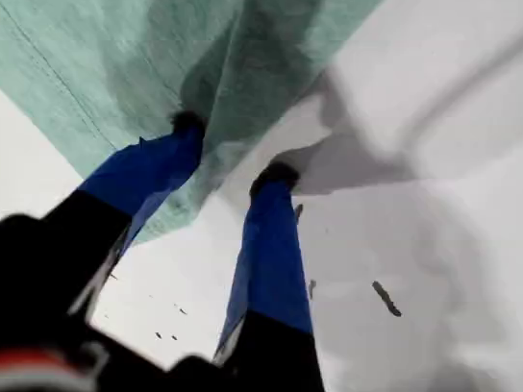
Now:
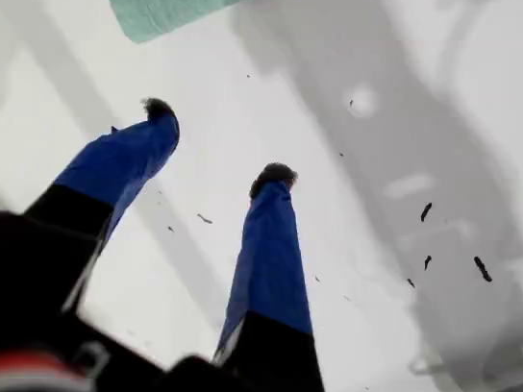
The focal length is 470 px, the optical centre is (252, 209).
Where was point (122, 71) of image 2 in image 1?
out of view
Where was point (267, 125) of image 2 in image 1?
[33, 108]
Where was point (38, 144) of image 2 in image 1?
out of view
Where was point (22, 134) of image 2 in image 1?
out of view
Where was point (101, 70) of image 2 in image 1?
out of view
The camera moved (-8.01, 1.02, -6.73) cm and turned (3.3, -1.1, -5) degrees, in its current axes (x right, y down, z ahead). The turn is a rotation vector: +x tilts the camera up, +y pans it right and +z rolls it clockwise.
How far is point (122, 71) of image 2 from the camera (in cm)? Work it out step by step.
Same point in image 1: out of view, so can't triangulate
Depth by eye: about 25.8 cm
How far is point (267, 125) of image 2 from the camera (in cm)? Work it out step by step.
Same point in image 1: (33, 108)
Lens distortion: small
Corrected for the turn = (33, 108) rotated by (-3.3, 1.1, 5) degrees = (55, 119)
Disparity in x = 55 - 267 = -212 px
Pixels from centre = 55 - 252 = -197 px
Depth = (focal length * move right - pixels from centre * move ahead) / disparity = (470 * (-8.01) - (-197) * (-6.73)) / (-212) = (-3764.7 - 1325.81) / (-212) = -5090.51 / (-212) = 24.0 cm
